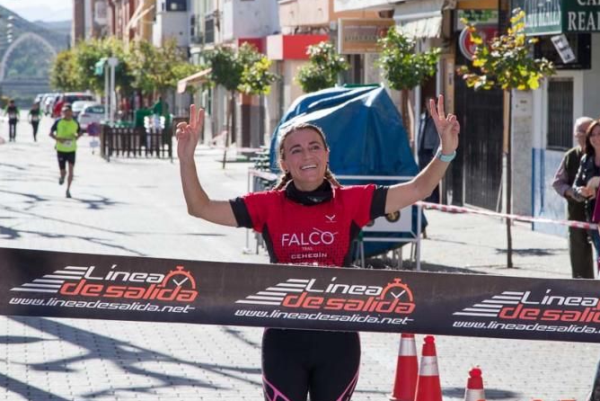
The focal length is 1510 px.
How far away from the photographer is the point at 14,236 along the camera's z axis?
67.4ft

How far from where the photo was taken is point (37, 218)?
23872mm

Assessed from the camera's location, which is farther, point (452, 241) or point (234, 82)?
point (234, 82)

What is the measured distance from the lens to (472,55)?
79.0 ft

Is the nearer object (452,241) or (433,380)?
(433,380)

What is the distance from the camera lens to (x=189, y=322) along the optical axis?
20.9 ft

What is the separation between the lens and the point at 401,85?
26.2 metres

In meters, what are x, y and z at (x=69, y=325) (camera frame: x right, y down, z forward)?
(-1.91, 1.04, 12.63)

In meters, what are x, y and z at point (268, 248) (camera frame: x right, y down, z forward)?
(-0.13, 0.19, 6.11)

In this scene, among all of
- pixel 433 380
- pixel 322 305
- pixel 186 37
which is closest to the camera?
pixel 322 305

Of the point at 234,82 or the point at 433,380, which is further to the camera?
the point at 234,82

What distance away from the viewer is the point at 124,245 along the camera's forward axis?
749 inches

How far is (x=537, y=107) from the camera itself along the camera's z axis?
2289 cm

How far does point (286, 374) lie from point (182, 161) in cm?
103

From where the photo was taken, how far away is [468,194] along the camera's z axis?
26.4m

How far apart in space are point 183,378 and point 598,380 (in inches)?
128

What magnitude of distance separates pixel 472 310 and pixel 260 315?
2.85 ft

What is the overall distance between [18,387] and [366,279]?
4.29 metres

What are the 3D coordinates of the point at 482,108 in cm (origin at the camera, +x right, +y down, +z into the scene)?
(310, -156, 2550)

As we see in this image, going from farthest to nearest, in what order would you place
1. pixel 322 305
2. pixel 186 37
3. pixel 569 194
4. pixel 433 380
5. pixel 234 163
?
1. pixel 186 37
2. pixel 234 163
3. pixel 569 194
4. pixel 433 380
5. pixel 322 305

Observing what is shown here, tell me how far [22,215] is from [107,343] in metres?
13.1

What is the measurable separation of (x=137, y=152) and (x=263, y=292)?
4073 centimetres

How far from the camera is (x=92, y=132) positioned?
5524 cm
